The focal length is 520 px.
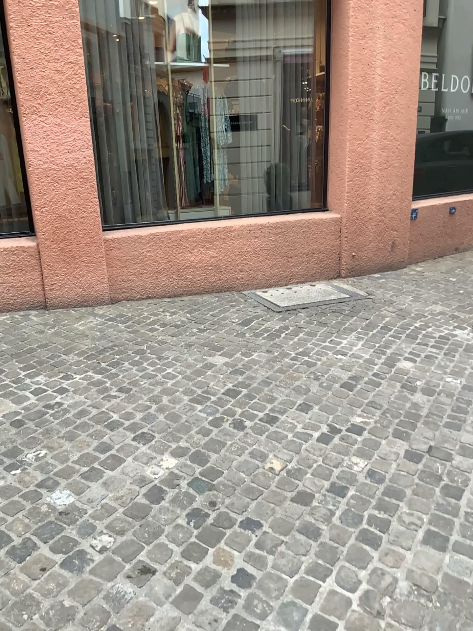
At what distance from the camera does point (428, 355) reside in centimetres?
354

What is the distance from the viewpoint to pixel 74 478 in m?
2.24

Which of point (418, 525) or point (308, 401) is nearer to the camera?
point (418, 525)

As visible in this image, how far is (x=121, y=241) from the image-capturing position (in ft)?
14.8

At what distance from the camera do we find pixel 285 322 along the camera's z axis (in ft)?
13.2

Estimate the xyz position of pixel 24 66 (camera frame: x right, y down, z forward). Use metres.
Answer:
(-1.58, -1.82, 3.94)

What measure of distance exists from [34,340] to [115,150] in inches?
82.2

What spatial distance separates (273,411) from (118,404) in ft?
2.75

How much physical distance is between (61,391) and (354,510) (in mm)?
1712

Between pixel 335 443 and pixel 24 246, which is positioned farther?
pixel 24 246

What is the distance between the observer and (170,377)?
3.15 meters

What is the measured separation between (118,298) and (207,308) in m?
0.81

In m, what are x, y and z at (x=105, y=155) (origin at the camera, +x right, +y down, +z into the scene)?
(-1.18, -1.39, 4.76)

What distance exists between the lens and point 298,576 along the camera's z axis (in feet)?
5.96

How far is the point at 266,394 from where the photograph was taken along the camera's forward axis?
2984 mm

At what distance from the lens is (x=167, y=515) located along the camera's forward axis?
2.06 meters

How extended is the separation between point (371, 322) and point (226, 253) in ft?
5.12

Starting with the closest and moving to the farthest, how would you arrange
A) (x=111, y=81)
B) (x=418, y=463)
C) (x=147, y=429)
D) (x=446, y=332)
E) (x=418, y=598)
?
1. (x=418, y=598)
2. (x=418, y=463)
3. (x=147, y=429)
4. (x=446, y=332)
5. (x=111, y=81)

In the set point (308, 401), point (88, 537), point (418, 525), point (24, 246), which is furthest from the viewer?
point (24, 246)

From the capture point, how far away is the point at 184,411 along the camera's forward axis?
2.78 m

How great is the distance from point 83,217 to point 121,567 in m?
3.04

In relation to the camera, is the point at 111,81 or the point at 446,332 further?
the point at 111,81

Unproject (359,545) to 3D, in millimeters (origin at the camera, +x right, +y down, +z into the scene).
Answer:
(464, 882, 1960)
